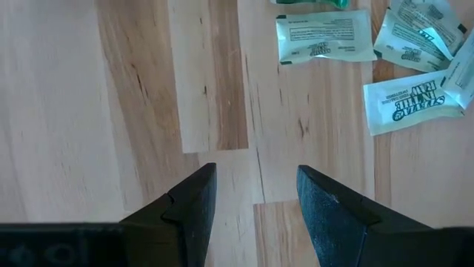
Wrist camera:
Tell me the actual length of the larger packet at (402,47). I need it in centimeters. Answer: 4.6cm
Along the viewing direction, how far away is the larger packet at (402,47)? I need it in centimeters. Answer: 16.0cm
